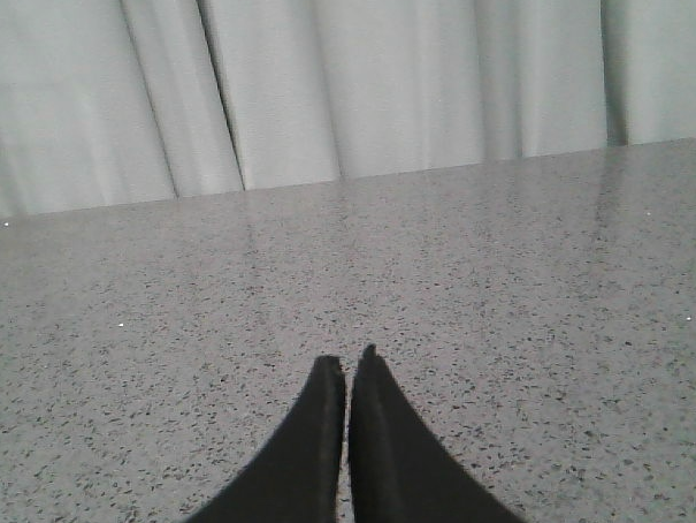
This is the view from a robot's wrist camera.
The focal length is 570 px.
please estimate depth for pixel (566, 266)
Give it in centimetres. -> about 36.8cm
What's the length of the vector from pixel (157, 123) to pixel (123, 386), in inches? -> about 14.2in
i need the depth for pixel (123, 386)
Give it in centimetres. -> about 29.9cm
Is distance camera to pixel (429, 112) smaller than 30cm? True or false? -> false
